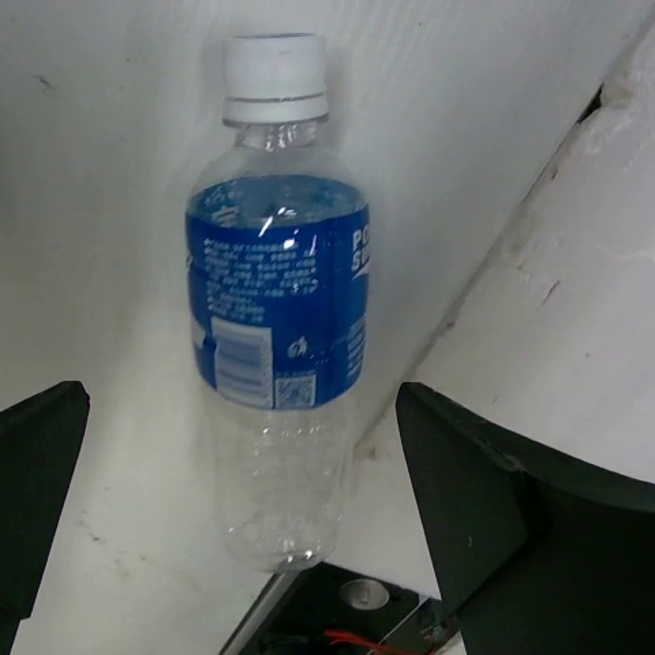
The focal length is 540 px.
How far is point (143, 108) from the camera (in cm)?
20.1
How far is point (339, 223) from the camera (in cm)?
16.3
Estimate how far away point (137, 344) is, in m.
0.26
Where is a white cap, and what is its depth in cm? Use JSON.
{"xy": [273, 71], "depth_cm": 15.6}
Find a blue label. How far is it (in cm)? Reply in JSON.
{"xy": [276, 289], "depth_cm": 16.4}
